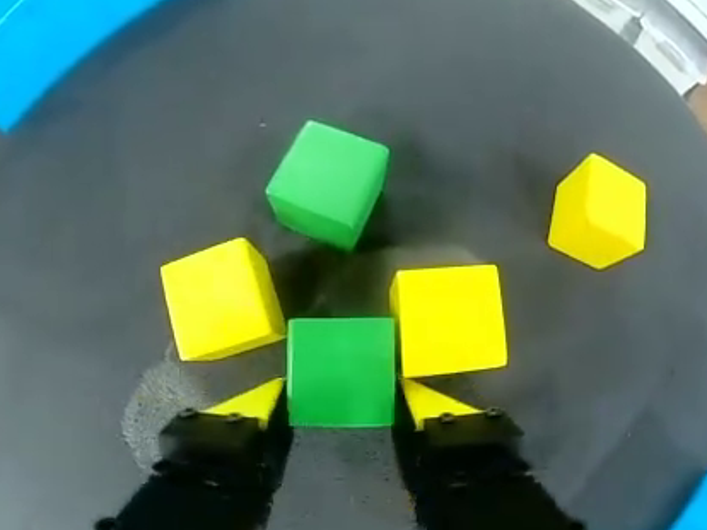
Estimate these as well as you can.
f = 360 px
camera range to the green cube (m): 0.091
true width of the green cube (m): 0.029
